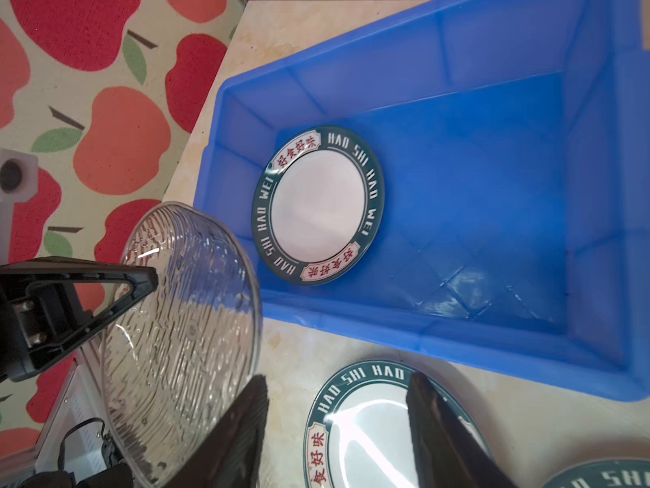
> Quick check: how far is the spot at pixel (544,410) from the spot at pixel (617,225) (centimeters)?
15.1 centimeters
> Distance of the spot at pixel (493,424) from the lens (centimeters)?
22.3 centimeters
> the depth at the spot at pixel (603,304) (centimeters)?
14.2 centimeters
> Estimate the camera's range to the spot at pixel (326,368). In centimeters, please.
30.9 centimeters
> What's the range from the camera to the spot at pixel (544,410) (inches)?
8.2 inches
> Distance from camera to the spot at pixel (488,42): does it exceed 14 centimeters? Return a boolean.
true
